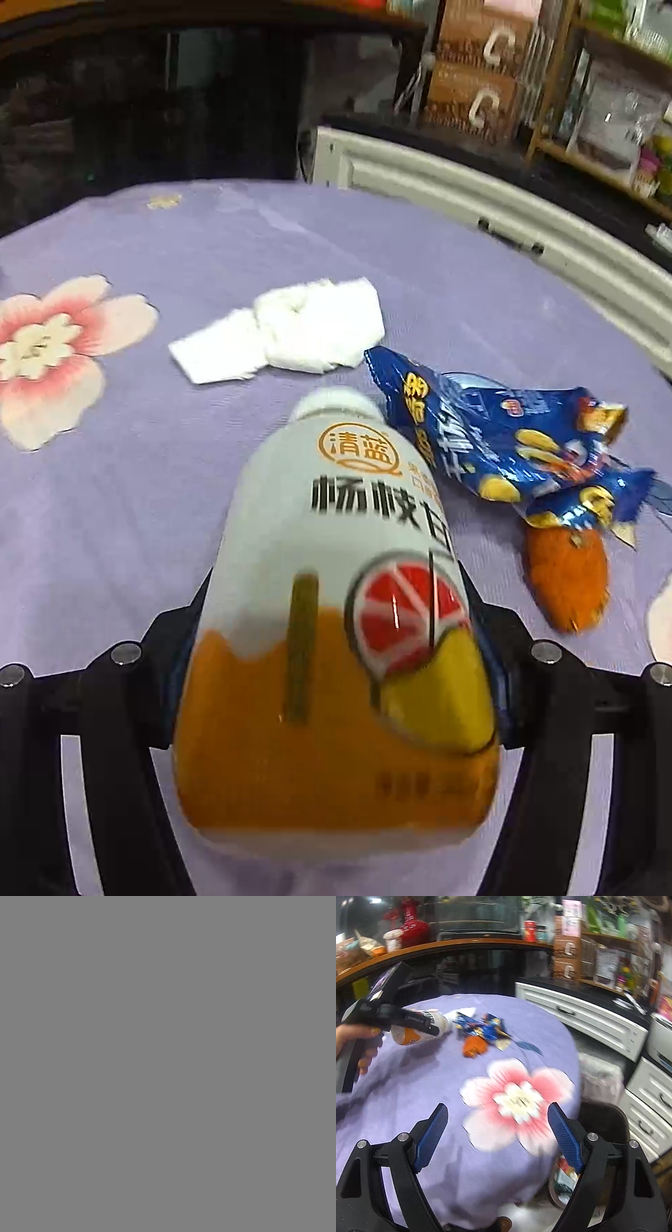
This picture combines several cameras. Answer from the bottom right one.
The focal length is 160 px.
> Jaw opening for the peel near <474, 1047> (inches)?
1.8in.
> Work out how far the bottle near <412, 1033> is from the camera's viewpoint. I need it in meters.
0.232m.
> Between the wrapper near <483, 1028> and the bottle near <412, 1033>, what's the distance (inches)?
5.1in.
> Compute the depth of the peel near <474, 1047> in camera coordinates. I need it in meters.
0.283m.
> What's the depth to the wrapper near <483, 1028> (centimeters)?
29.1cm.
